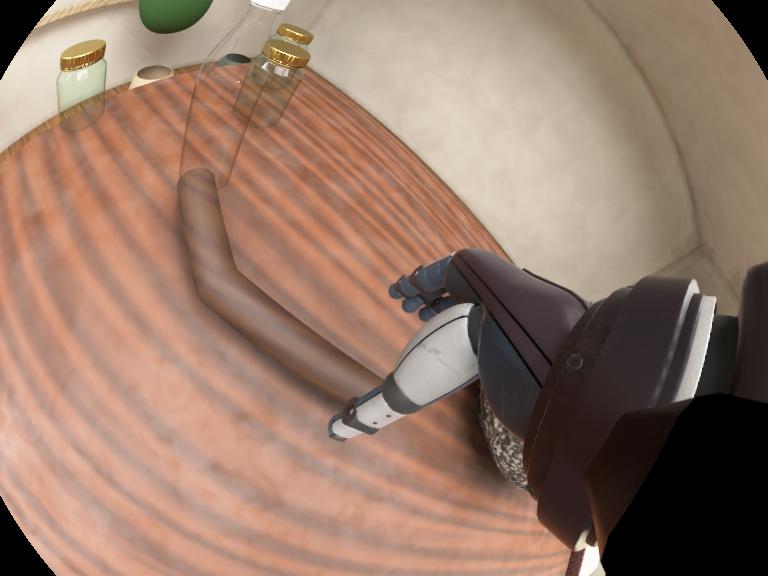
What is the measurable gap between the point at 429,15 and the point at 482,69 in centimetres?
78.0

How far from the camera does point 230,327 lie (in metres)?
0.206

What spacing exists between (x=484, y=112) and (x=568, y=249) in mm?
1929

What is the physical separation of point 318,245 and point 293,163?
144mm

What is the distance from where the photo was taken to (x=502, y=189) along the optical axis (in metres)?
2.597

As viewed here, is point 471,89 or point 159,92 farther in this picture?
point 471,89

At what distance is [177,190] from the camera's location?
0.192 meters

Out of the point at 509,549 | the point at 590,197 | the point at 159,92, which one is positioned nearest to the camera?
the point at 159,92

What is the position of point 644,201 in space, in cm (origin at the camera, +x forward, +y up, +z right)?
(185.9, 100.7, 303.1)

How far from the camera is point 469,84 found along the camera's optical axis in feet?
6.406

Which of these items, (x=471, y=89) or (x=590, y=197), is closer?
(x=471, y=89)

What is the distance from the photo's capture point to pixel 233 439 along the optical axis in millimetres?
166

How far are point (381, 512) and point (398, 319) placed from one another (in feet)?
0.779

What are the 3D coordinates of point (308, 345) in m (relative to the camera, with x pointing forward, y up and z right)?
(0.203, -0.046, -0.061)

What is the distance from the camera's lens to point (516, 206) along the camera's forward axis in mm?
2661

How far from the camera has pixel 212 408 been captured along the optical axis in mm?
167

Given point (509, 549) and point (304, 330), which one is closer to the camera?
point (304, 330)

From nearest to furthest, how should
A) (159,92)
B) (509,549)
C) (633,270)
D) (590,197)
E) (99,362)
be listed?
(99,362) < (159,92) < (509,549) < (590,197) < (633,270)

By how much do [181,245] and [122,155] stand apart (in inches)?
6.44

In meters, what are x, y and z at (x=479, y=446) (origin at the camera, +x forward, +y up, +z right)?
(0.332, -0.241, 0.145)

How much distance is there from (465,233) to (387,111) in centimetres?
256.9

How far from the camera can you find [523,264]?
3.119 m

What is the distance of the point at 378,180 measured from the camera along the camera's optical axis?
17.91 inches
